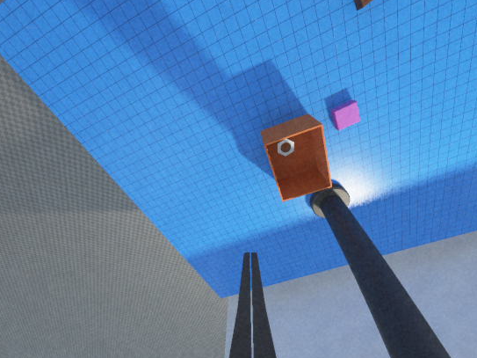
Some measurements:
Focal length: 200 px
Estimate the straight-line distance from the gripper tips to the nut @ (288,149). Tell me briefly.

Distance from the claw tips to the nut @ (288,149) is estimated at 308 mm.

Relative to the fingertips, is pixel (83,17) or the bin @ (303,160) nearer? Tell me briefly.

Comparing pixel (83,17) with the bin @ (303,160), the fingertips are nearer to the bin @ (303,160).

